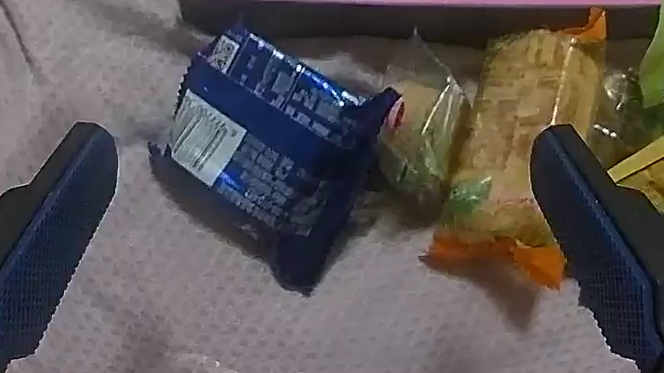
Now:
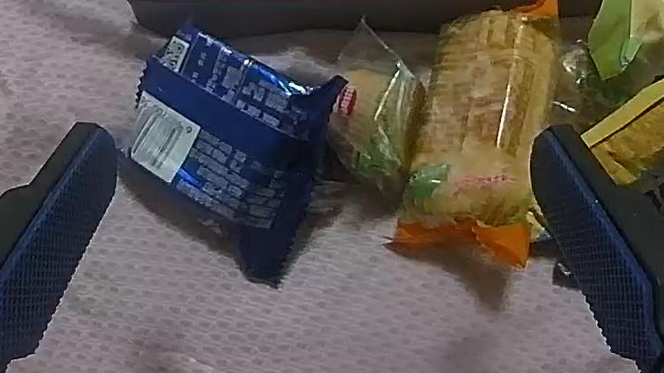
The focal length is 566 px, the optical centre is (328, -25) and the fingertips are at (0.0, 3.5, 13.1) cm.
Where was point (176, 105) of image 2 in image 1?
[223, 107]
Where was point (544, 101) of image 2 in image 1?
[587, 124]
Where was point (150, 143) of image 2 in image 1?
[192, 144]
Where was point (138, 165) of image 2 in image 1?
[178, 165]
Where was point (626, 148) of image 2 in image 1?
out of view
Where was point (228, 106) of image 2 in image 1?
[276, 112]
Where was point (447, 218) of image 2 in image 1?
[486, 236]
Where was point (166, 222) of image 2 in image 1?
[201, 224]
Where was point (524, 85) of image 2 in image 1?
[570, 108]
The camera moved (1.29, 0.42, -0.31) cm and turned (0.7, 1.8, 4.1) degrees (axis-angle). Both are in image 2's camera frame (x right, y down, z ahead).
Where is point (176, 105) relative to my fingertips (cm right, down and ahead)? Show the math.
Same point in image 1: (223, 107)
Lens distortion: small
With the camera's turn undone = (223, 107) rotated by (-0.7, -1.8, -4.1) degrees = (214, 123)
Shift in x = 214 - 176 = 38 px
Pixels from centre = 214 - 328 = -114 px
Depth = (focal length × move right - pixels from centre × move ahead) / shift = (566 × 1.29 - (-114) × (-0.31)) / 38 = (730.14 - 35.34) / 38 = 694.8 / 38 = 18.3 cm
Right of the camera ≈ -5.1 cm
Down from the camera ≈ 4.4 cm
Offset = (right, down, depth) - fingertips = (-5.1, 4.4, 18.3) - (0.0, 3.5, 13.1) = (-5.1, 0.9, 5.2) cm
Between the fingers? no
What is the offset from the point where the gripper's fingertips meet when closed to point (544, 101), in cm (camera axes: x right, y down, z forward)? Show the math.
Same point in image 1: (587, 124)
Lens distortion: too large to triangulate
Estimated depth ≈ 18.4 cm
Right of the camera ≈ 7.5 cm
Down from the camera ≈ 4.4 cm
Offset = (right, down, depth) - fingertips = (7.5, 4.4, 18.4) - (0.0, 3.5, 13.1) = (7.5, 0.9, 5.3) cm
Between the fingers? no
